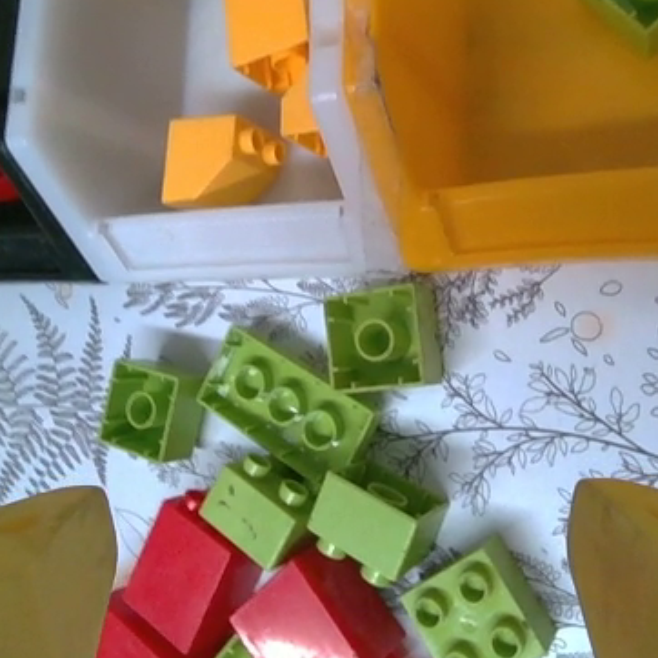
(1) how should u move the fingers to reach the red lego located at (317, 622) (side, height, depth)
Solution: Left: 0.005 m / down: 0.118 m / forward: 0.073 m.
